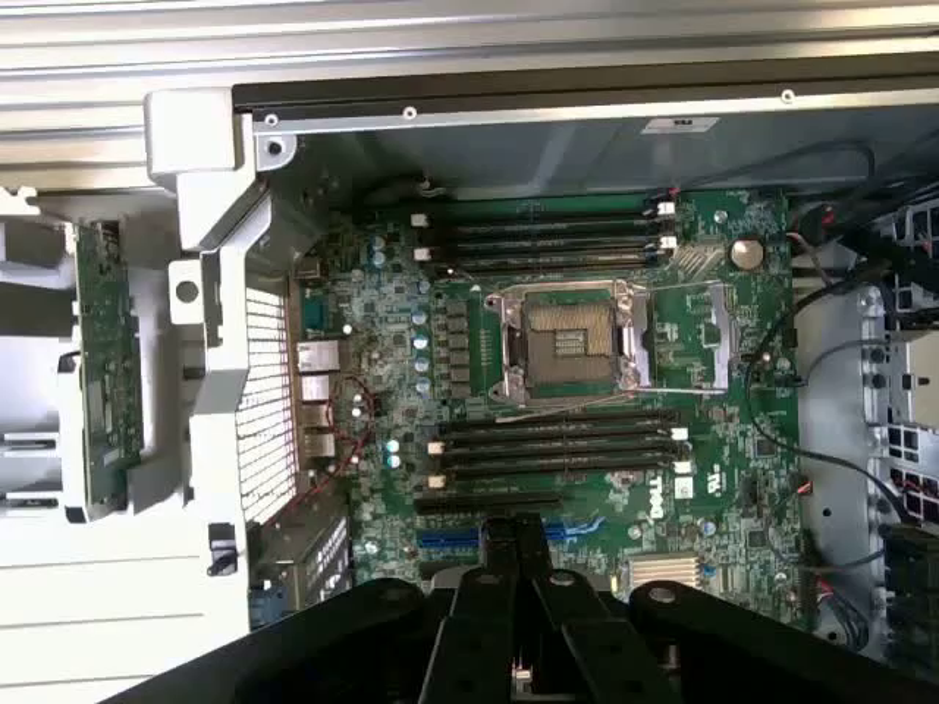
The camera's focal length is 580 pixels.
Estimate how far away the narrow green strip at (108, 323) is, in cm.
32.9
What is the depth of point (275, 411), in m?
0.292
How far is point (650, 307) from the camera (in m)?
0.352
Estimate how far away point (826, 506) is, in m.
0.362
